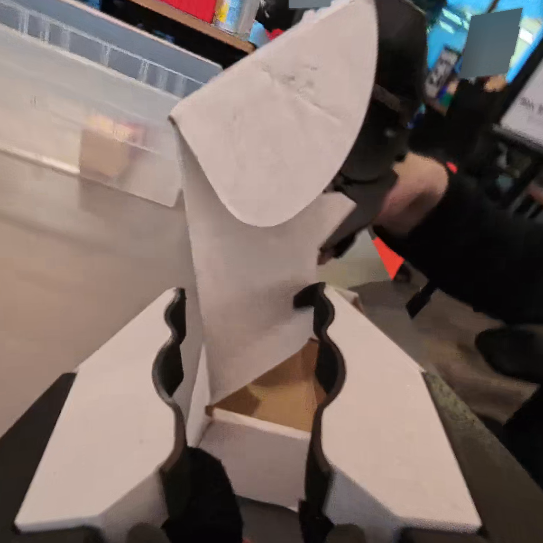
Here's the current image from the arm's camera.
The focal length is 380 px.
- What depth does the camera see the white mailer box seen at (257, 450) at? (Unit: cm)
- 16.4cm
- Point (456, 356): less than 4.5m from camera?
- yep
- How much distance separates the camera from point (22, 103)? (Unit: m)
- 0.342m
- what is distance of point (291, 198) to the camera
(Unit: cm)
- 12.1cm
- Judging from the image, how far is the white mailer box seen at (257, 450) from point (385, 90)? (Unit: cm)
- 22.3cm
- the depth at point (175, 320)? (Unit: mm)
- 116mm
